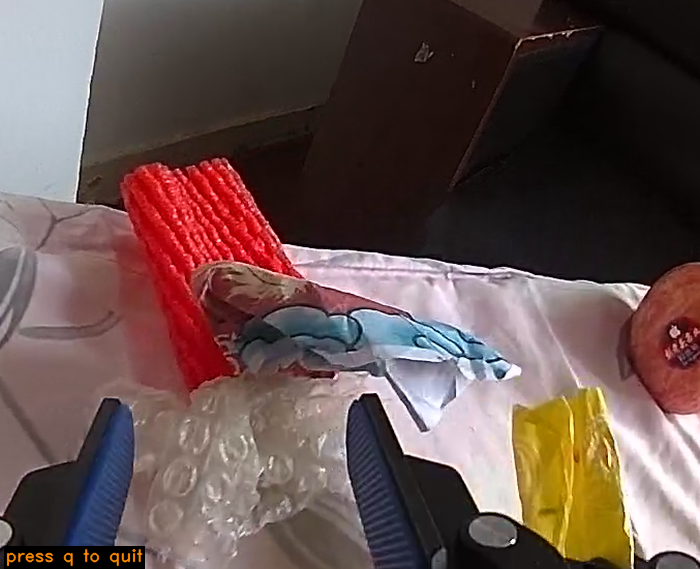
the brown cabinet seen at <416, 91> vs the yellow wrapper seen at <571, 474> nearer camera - The yellow wrapper
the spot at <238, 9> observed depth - 100.5 cm
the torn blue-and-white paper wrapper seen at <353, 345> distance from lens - 18.0 cm
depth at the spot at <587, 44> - 89.5 cm
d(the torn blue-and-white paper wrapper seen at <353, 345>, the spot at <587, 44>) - 89.2 cm
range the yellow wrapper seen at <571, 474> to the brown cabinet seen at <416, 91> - 53.6 cm
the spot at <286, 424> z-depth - 18.5 cm
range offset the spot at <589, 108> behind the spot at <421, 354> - 77.6 cm
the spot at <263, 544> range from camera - 20.0 cm
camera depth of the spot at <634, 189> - 96.3 cm
